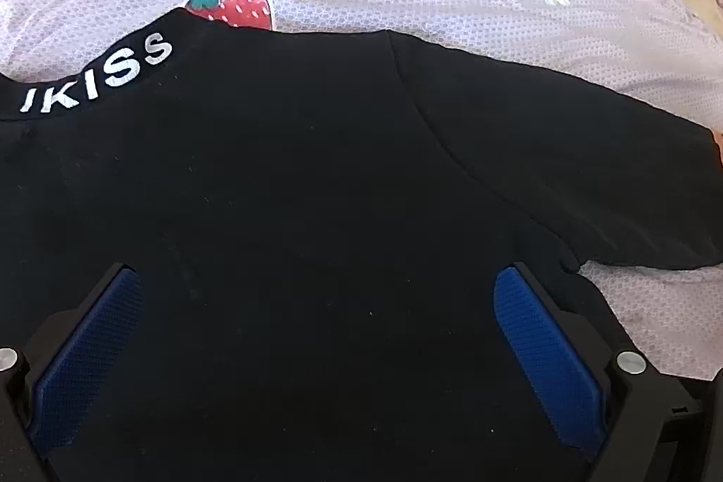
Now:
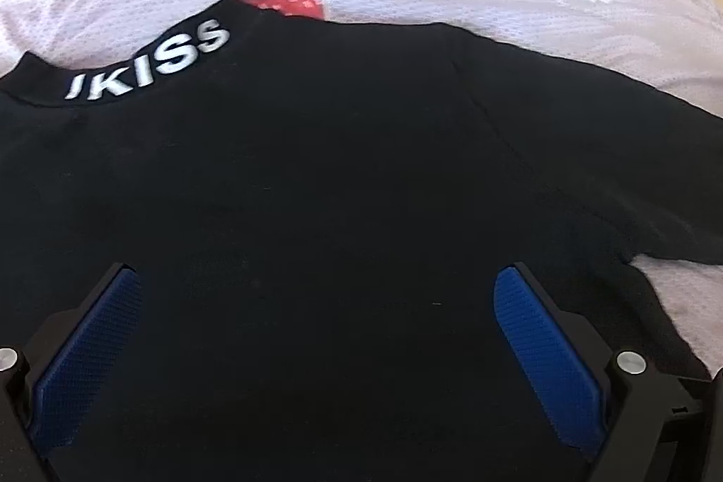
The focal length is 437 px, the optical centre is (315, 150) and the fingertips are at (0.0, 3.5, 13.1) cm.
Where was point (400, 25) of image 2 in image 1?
[346, 34]
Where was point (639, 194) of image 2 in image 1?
[590, 200]
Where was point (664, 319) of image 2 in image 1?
[617, 328]
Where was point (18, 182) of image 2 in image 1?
out of view
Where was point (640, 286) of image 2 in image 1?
[588, 294]
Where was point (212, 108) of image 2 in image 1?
[164, 119]
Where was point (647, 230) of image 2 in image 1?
[595, 237]
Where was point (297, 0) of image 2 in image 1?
[245, 10]
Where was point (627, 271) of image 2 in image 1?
[573, 279]
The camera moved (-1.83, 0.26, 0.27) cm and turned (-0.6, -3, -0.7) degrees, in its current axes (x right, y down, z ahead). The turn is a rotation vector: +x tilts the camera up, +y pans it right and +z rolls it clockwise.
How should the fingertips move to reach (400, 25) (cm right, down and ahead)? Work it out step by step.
In image 1: (346, 34)
Lens distortion: too large to triangulate
Estimated depth ~ 25.5 cm
Right of the camera ~ 5.2 cm
Down from the camera ~ -7.6 cm
From the fingertips = (right, down, depth) - fingertips = (5.2, -7.6, 25.5) - (0.0, 3.5, 13.1) = (5.2, -11.1, 12.4) cm
Between the fingers? no
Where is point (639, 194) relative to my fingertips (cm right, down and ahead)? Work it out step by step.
In image 1: (590, 200)
Lens distortion: too large to triangulate
Estimated depth ~ 19.0 cm
Right of the camera ~ 17.7 cm
Down from the camera ~ 2.4 cm
From the fingertips = (right, down, depth) - fingertips = (17.7, 2.4, 19.0) - (0.0, 3.5, 13.1) = (17.7, -1.1, 5.9) cm
Between the fingers? no
